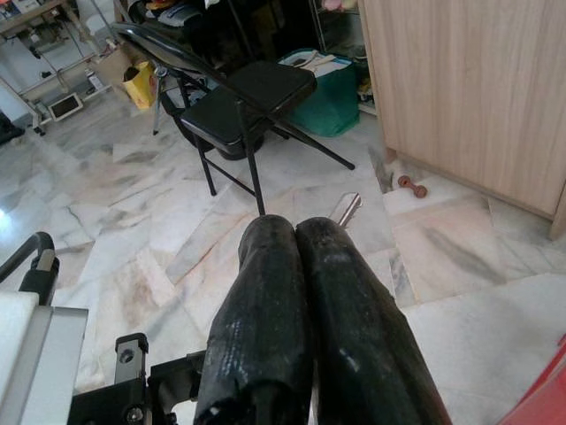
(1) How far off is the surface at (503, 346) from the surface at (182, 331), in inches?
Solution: Around 36.6 in.
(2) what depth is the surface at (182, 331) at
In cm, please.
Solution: Estimated at 119.0 cm.
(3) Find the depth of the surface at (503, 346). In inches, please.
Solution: I'd estimate 32.7 in.
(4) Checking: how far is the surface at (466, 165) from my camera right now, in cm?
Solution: It's 103.9 cm away.
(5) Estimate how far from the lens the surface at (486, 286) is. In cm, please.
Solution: The surface at (486, 286) sits about 93.4 cm away.
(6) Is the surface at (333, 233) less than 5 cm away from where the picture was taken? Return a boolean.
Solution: false
